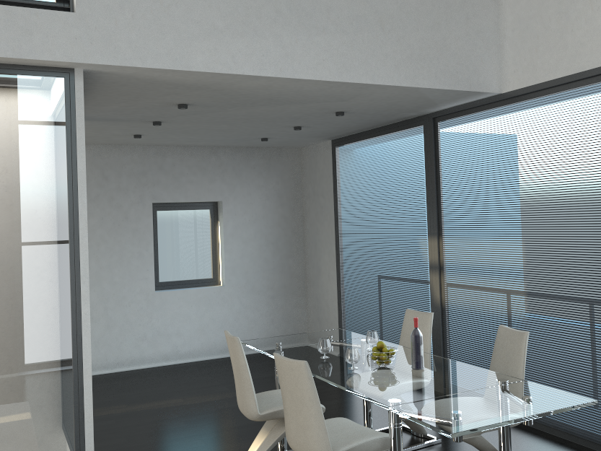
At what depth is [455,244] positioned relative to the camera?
5907 mm

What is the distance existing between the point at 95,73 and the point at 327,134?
12.1 feet

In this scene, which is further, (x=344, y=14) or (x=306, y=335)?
(x=306, y=335)

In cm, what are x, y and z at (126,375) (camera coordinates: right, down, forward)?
(-200, 173, 748)

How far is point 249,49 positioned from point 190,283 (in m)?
4.58

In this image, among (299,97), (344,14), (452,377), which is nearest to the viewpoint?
(452,377)

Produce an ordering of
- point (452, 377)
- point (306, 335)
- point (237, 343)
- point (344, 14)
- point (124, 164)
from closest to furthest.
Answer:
point (452, 377), point (237, 343), point (344, 14), point (306, 335), point (124, 164)

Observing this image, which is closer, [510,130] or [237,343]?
[237,343]

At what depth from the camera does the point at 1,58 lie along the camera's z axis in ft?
12.0

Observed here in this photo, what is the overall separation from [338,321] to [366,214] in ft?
4.96

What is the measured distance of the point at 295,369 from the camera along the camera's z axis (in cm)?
348

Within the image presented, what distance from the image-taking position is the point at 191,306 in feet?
26.5

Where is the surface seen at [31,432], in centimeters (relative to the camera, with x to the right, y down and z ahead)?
(-158, 122, 384)

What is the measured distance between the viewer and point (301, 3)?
445 centimetres

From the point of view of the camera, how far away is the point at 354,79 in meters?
4.63

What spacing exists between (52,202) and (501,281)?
358cm

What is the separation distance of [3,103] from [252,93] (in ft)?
5.90

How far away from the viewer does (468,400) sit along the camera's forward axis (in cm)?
337

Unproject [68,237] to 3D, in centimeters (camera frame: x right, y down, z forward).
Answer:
(-141, 7, 393)

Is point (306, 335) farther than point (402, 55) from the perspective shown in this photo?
Yes

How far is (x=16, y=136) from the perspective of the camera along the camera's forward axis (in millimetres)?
3812

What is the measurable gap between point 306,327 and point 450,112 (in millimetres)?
4016

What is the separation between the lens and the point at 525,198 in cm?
509
